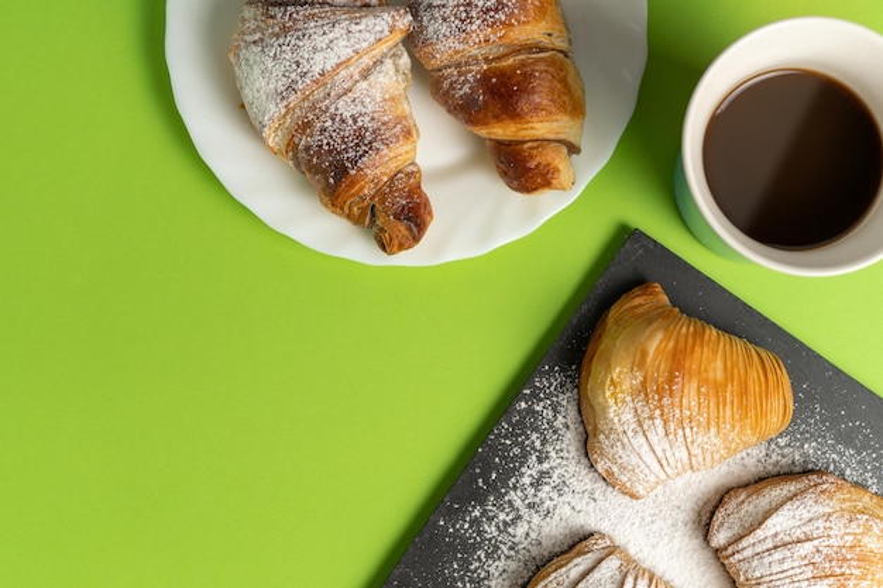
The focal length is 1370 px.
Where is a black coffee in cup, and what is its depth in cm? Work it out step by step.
Location: (793, 158)
Opposite edges: (728, 95), (856, 223)
Apparent size = √((856 − 728)² + (223 − 95)²) = 181 px
Physical size ≈ 7.0 cm
Distance from the camera = focal length × physical size / apparent size = 1370 × 7.0 / 181 = 53.0 cm
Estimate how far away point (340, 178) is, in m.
0.52
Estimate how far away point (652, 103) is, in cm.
57.0
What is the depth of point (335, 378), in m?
0.58
